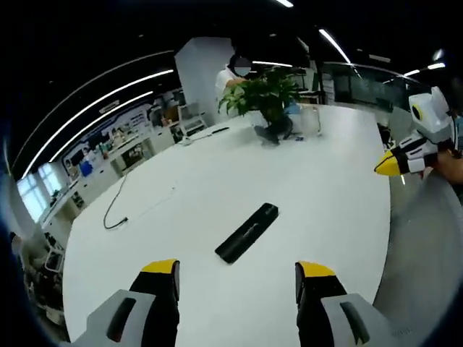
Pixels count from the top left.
Which is nearer to us in this shot, the black remote control or the large white table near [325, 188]?
the black remote control
distance from the large white table to the black remote control near [247, 232], in mm?
221 mm
The black remote control width, in mm?
39 mm
